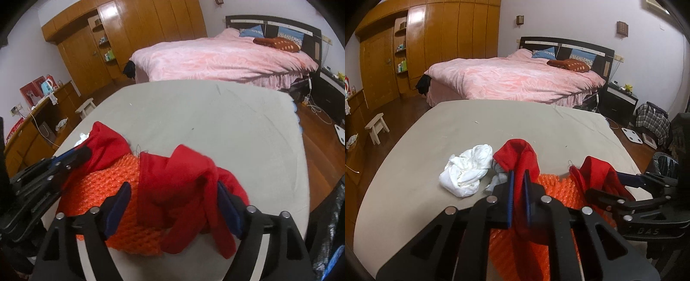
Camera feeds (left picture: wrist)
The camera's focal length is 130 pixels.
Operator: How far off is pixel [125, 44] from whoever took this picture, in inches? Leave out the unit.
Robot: 80.5
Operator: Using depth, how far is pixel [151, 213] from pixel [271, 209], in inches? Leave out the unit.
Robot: 4.8
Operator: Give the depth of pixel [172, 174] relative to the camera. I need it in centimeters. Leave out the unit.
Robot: 11.4
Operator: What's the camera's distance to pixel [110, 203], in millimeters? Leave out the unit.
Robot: 76
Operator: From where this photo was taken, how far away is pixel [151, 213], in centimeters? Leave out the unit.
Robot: 11.0
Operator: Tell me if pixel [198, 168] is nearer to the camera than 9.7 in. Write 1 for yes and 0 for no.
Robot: 1
